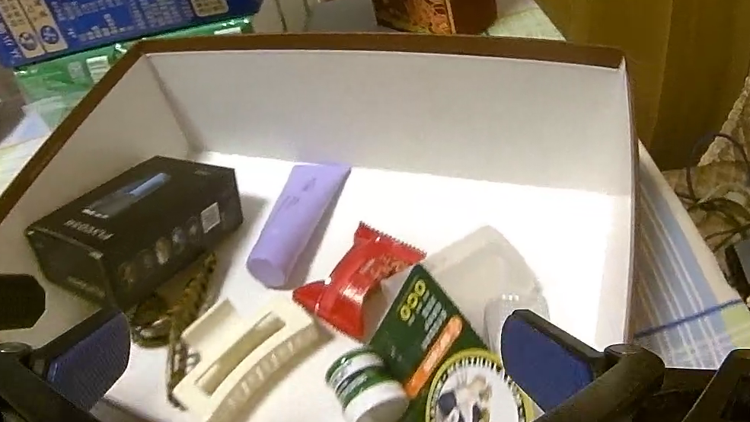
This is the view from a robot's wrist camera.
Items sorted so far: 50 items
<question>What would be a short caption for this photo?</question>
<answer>Robot gripper over a box of small items</answer>
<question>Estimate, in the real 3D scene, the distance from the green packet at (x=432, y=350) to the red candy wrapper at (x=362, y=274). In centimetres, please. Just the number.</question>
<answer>7.9</answer>
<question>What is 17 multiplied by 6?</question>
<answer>102</answer>
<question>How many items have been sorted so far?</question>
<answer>50 items</answer>
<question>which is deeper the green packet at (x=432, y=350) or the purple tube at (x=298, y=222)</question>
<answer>purple tube</answer>
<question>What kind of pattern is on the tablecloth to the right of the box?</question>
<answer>Plaid, with blue lines</answer>
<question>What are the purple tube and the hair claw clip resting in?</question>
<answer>An open white box with a brown rim</answer>
